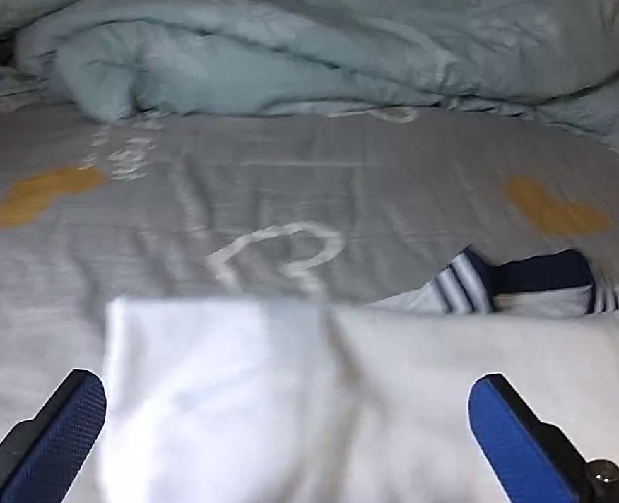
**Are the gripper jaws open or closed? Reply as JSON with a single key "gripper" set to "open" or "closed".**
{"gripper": "open"}

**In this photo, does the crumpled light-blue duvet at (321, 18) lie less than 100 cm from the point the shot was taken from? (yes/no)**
yes

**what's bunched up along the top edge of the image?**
It's a crumpled pale blue-green duvet or similar bedding.

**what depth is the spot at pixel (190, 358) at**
21.9 cm.

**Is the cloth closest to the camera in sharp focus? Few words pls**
No, it's a bit blurry.

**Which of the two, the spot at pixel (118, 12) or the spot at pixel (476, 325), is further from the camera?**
It's the spot at pixel (118, 12).

